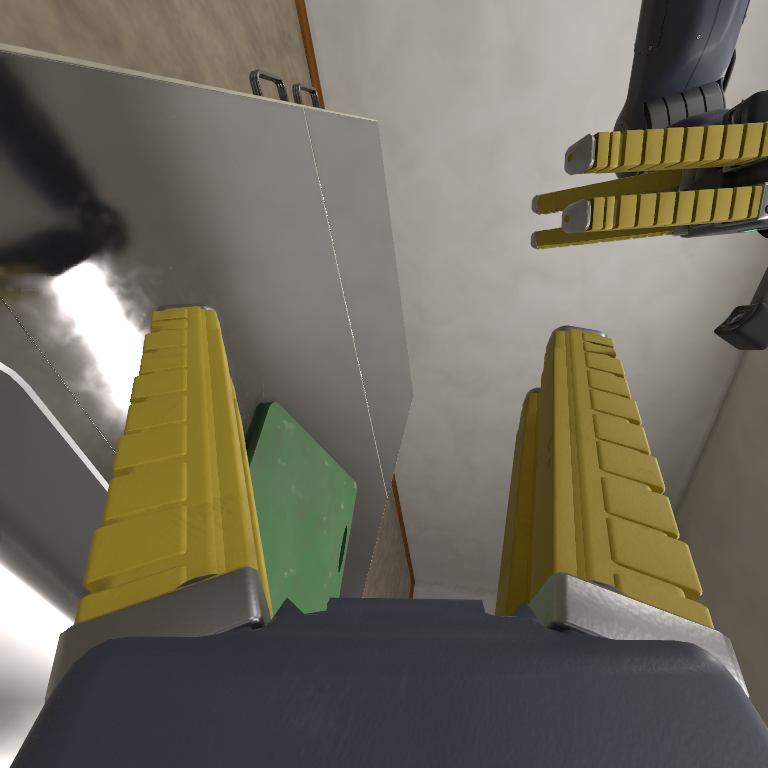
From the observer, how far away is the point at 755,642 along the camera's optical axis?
8.677ft

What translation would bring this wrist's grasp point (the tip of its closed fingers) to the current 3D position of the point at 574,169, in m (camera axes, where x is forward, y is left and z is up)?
(0.047, -0.102, 0.106)

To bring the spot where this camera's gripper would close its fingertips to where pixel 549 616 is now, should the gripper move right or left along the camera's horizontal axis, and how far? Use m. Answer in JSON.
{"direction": "right", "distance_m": 0.025}

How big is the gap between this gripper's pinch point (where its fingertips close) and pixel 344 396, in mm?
588

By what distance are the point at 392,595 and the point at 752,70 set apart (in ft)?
17.34

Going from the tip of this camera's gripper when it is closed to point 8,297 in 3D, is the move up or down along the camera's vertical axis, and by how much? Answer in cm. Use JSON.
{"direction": "up", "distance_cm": 4.2}

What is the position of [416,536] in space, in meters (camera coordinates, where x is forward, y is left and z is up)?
(4.904, -0.443, -2.079)

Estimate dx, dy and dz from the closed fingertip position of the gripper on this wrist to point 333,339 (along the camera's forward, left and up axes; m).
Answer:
(0.530, 0.096, 0.075)

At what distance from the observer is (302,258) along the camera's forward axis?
0.56 metres

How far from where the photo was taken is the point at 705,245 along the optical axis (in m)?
2.42

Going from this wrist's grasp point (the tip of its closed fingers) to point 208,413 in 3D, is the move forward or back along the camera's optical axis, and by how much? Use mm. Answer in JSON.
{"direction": "back", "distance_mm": 62}

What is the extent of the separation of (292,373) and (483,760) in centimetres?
51.3

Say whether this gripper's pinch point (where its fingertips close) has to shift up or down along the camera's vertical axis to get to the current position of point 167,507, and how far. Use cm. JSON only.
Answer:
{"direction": "down", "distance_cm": 3.1}

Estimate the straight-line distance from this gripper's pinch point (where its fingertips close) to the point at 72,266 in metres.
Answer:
0.24

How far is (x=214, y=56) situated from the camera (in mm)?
1510

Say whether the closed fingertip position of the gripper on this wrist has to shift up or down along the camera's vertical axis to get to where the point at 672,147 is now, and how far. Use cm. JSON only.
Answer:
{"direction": "up", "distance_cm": 11.3}

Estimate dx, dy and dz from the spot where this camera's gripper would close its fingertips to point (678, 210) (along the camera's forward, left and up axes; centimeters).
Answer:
(4.8, -15.9, 8.5)

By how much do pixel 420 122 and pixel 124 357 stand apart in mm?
2747

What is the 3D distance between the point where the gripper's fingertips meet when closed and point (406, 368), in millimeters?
1197

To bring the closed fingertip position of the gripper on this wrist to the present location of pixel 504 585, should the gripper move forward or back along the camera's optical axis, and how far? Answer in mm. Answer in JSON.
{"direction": "back", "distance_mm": 54}
